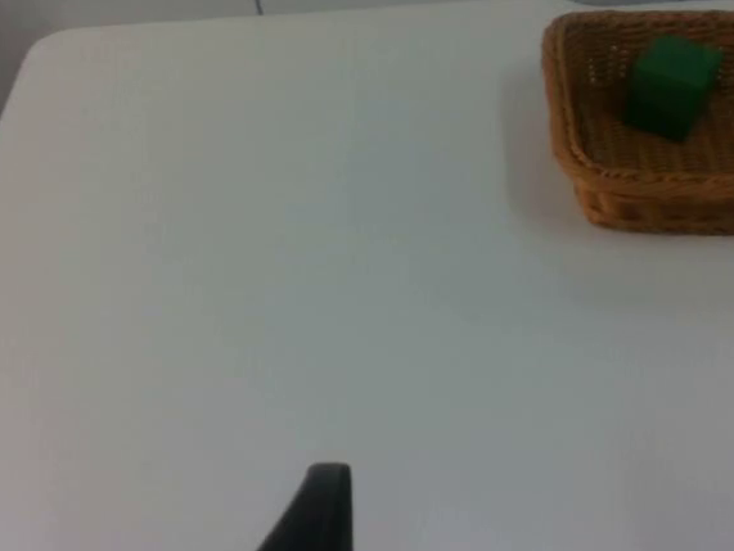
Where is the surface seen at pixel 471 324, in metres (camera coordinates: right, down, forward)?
(0.066, 0.031, 0.497)

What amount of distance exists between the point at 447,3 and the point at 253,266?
1.175 ft

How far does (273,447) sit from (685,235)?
309 mm

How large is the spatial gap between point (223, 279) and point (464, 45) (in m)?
0.32

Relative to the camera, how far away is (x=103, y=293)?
53.3cm

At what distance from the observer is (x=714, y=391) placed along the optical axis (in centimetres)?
45.5

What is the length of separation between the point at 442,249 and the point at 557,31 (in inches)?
7.41

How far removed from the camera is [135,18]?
29.59 inches

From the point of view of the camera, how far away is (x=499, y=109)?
0.64 metres

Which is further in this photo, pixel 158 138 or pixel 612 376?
pixel 158 138

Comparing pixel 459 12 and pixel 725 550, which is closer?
pixel 725 550

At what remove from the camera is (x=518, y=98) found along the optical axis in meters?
0.65

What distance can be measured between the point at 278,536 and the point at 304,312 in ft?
1.39

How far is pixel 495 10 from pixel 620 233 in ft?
0.96

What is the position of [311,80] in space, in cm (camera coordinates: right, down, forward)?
(-4.7, -16.7, 68.1)

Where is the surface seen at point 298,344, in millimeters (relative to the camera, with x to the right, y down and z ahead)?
(-43, 44, 495)

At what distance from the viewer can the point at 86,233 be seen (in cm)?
57.3

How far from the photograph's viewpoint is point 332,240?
0.55m

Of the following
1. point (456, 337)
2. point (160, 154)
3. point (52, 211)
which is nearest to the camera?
point (456, 337)

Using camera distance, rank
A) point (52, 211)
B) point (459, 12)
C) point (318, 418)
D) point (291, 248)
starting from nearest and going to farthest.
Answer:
1. point (318, 418)
2. point (291, 248)
3. point (52, 211)
4. point (459, 12)

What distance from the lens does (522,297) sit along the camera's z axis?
50.9 cm

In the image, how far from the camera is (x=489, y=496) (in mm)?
420

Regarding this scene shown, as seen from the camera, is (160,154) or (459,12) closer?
(160,154)
